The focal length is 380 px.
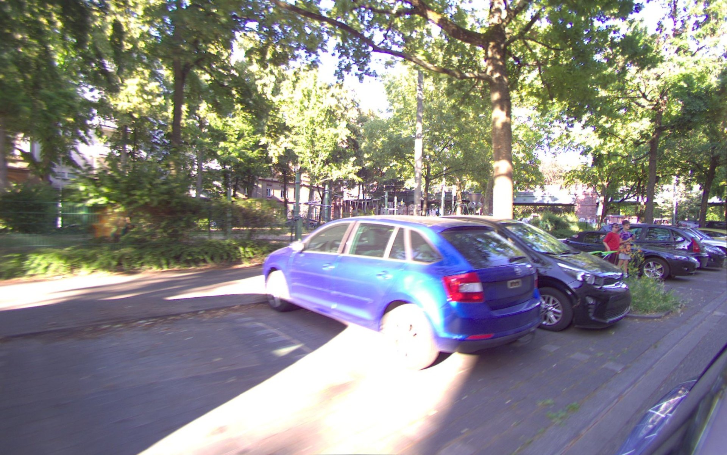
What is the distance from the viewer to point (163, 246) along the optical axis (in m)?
8.54

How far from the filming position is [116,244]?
27.1 ft

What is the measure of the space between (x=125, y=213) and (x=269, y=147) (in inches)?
1000

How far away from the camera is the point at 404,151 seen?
20664 millimetres

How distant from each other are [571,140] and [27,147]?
157ft

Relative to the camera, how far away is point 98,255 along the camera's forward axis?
25.4 ft

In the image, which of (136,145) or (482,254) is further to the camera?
(136,145)

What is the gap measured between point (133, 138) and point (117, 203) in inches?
1143

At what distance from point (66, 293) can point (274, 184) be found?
172 feet

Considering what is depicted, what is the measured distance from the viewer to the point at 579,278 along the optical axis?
16.2 feet

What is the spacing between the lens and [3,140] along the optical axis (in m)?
23.5

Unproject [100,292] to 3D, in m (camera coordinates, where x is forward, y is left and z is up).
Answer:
(5.88, 4.04, -1.03)

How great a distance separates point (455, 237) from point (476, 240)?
251 millimetres

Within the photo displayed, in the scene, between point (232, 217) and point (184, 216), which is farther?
point (232, 217)

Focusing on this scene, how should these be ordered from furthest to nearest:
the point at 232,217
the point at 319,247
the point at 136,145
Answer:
the point at 136,145 > the point at 232,217 > the point at 319,247

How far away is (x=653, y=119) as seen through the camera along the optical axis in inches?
631

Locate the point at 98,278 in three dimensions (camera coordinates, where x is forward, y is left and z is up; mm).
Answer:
(6909, 4777, -981)

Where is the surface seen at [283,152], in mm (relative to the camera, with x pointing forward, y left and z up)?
(36881, 7384, 6655)

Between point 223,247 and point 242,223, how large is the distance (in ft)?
2.57

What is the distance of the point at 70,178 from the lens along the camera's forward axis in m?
7.46

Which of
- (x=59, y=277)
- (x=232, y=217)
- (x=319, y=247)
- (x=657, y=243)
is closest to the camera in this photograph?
(x=319, y=247)

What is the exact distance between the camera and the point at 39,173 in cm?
2660

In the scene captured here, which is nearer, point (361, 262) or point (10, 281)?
point (361, 262)
